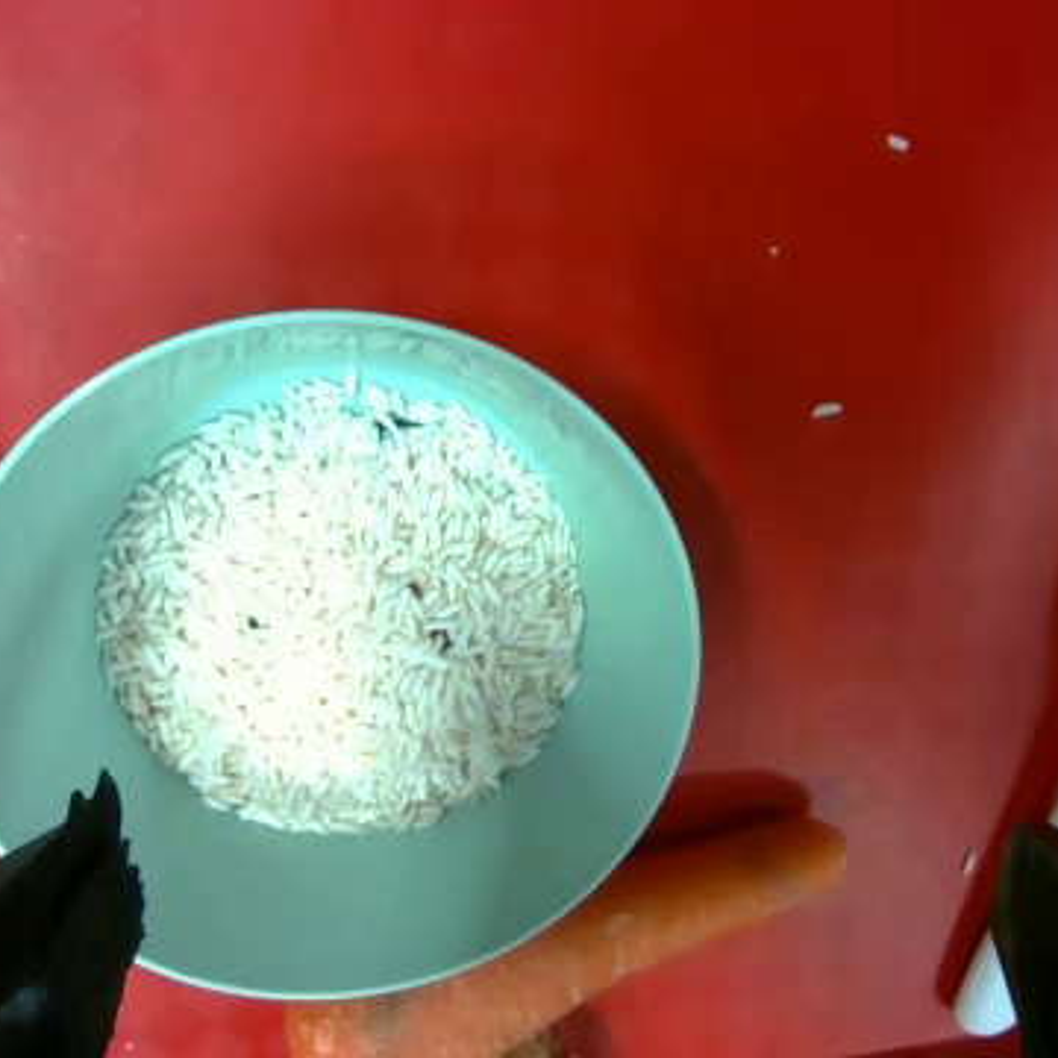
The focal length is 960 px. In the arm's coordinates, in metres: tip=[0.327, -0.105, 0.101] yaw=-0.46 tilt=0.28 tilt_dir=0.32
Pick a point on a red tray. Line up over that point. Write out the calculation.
Red tray: pixel (595, 177)
Spot straight below the gripper: (461, 577)
Offset right in the picture ≈ 0.028 m
Offset up in the picture ≈ 0.076 m
Picture right, in the arm's axes = (cos(yaw), sin(yaw)) = (cos(-0.46), sin(-0.46)) = (0.896, -0.444)
Picture up, in the arm's axes = (-sin(yaw), cos(yaw)) = (0.444, 0.896)
Move = offset right × picture right + offset up × picture up = 0.028 × (0.896, -0.444) + 0.076 × (0.444, 0.896) = (0.059, 0.056) m
Goal = tip + move = (0.327, -0.105) + (0.059, 0.056) = (0.386, -0.049) m
Length of the move = √(0.059² + 0.056²) = 0.081 m
Lined up before moving (within 0.02 m)? 0.081 ≥ 0.02, so no
